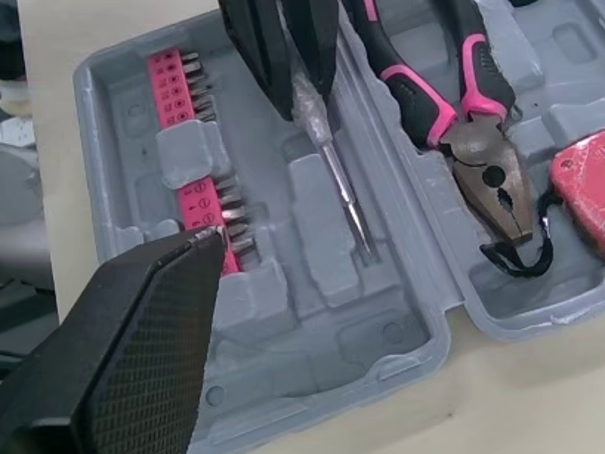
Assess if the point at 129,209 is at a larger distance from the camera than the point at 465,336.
Yes
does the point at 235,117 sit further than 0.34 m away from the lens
No
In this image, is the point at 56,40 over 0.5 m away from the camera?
No
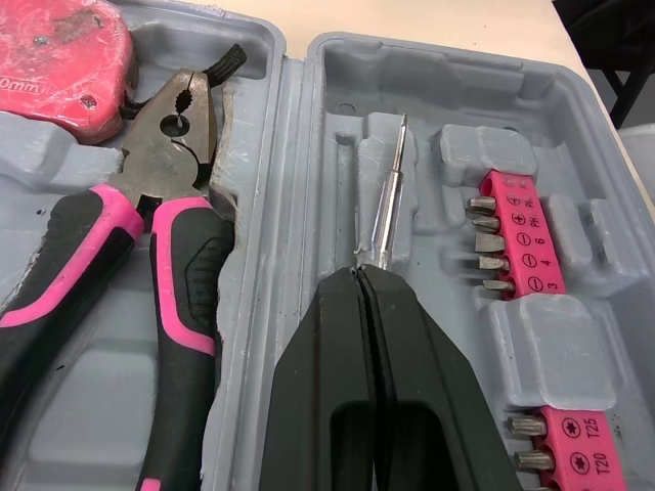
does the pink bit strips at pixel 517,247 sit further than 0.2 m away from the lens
No
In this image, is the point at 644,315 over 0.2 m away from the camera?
No
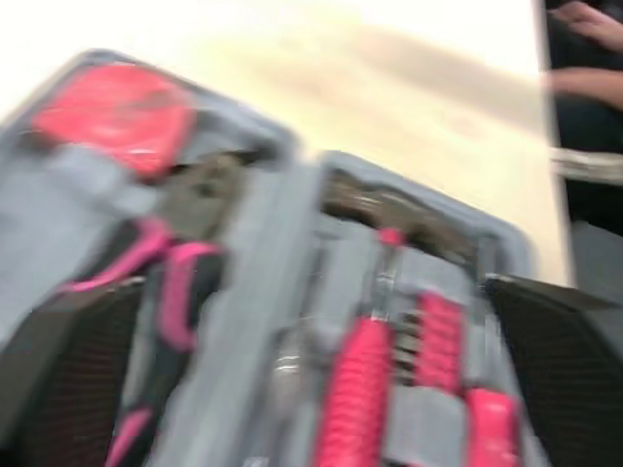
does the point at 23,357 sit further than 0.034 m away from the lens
Yes
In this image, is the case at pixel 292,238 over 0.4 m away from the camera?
No
